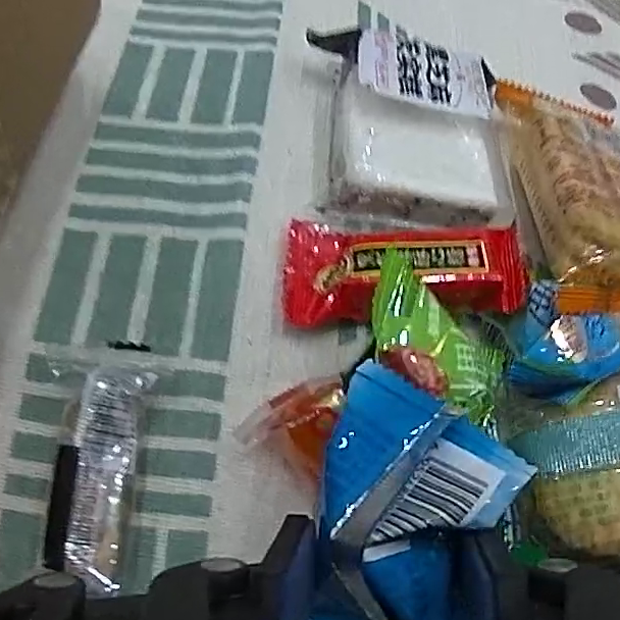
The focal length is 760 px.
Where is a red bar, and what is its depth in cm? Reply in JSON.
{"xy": [329, 277], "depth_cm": 19.8}
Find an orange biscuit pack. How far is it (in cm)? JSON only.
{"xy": [586, 192], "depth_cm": 21.5}
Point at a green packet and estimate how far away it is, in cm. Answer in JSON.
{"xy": [428, 345], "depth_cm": 18.0}
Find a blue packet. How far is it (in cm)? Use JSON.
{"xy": [408, 487], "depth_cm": 14.0}
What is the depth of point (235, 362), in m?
0.194
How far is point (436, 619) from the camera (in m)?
0.133
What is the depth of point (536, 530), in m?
0.180
